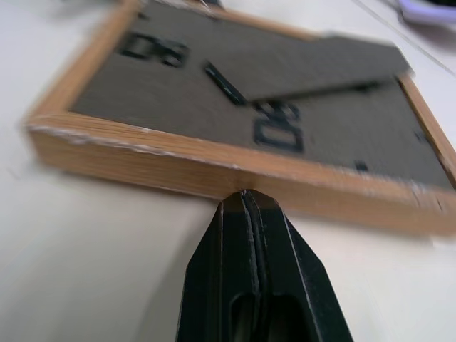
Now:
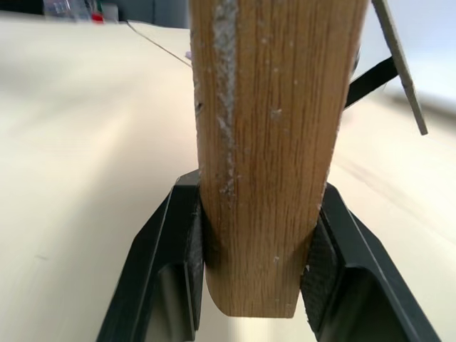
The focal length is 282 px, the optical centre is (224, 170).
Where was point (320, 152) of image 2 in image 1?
moved
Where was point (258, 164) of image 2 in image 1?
moved
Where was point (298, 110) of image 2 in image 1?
moved
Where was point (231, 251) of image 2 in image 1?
moved
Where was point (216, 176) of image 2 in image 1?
moved
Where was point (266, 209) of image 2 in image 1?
moved
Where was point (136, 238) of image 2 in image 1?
on the gripper
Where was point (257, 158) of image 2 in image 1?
moved
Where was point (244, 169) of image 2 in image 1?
moved
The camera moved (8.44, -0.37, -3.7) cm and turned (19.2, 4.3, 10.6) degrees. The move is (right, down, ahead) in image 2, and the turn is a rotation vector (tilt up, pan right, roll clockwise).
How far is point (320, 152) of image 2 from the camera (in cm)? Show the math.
In image 1: it moved, so can't triangulate
Estimated depth ≈ 6.0 cm
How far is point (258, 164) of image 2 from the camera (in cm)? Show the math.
In image 1: it moved, so can't triangulate
Estimated depth ≈ 6.0 cm
